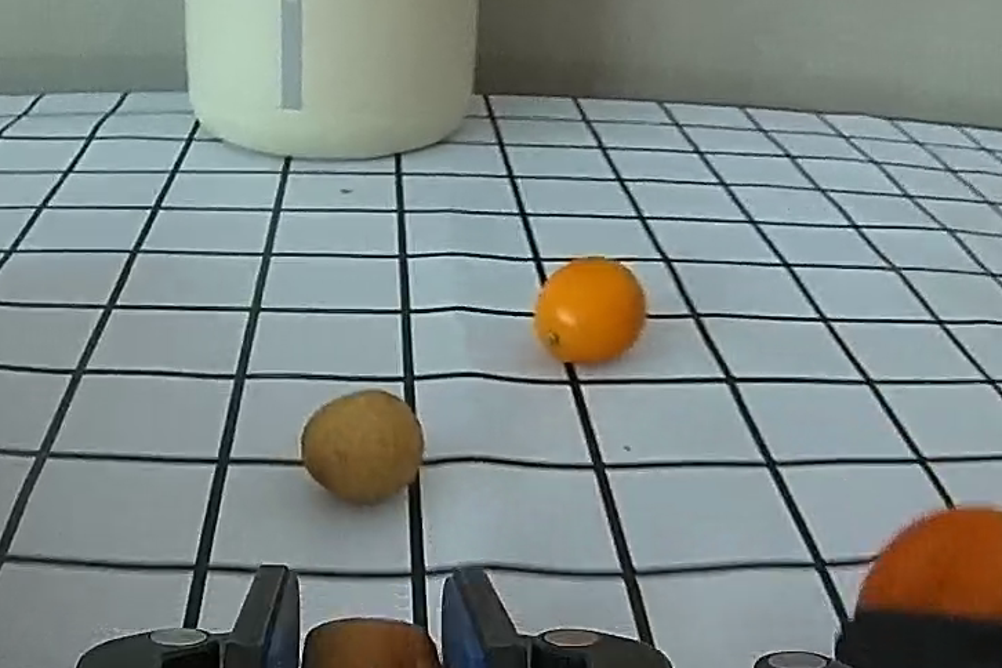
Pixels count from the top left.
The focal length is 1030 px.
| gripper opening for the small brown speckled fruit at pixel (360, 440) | 3 cm |
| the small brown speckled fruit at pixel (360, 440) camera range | 23 cm |
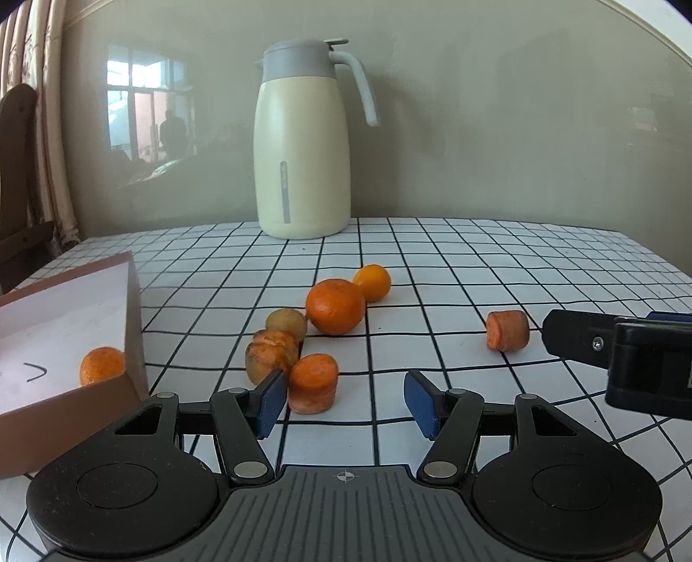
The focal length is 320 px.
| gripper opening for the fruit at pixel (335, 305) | 4 cm |
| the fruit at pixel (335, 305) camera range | 22 cm |
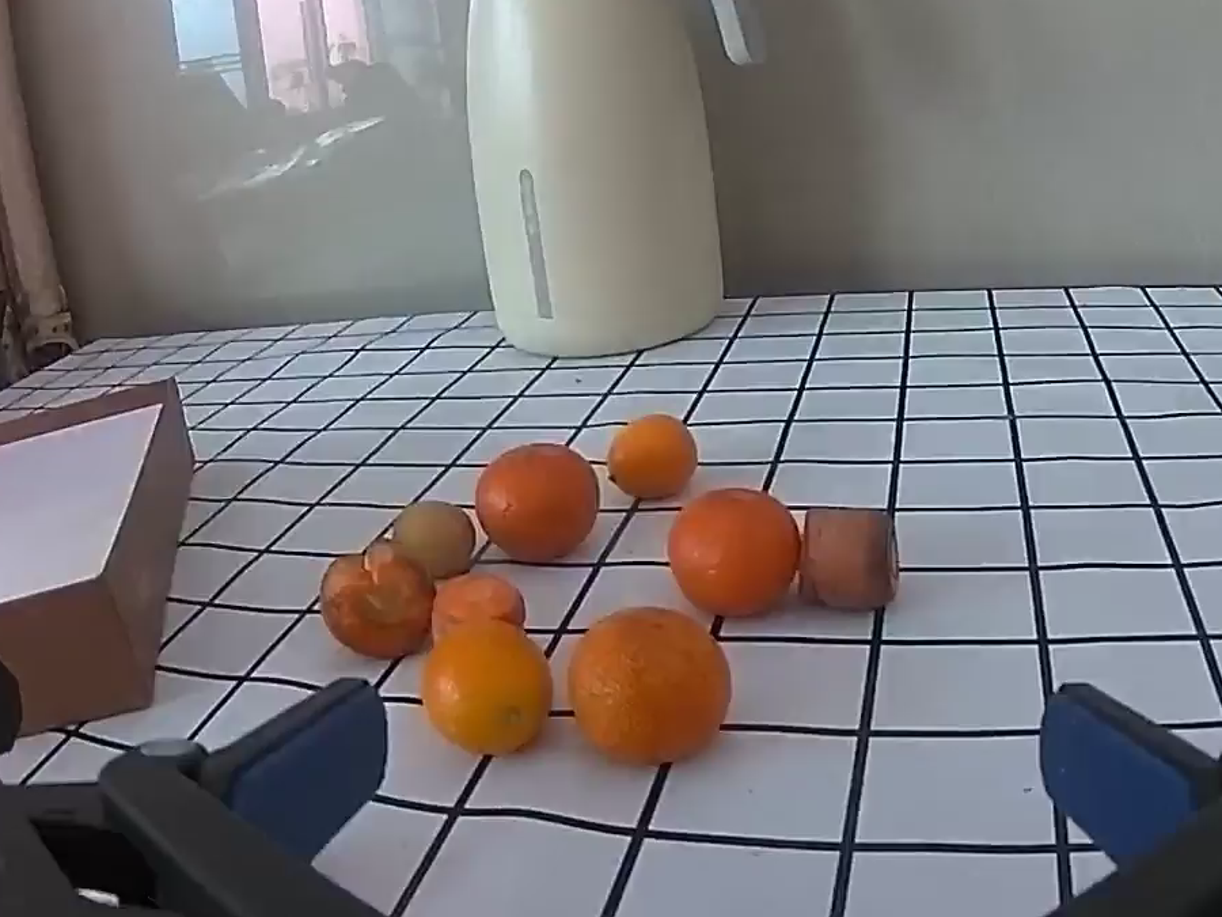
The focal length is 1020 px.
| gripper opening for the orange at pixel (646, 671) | 4 cm |
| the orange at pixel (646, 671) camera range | 23 cm |
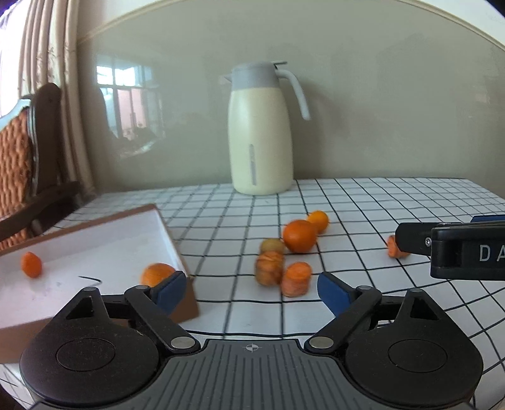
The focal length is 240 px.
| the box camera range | 31 cm |
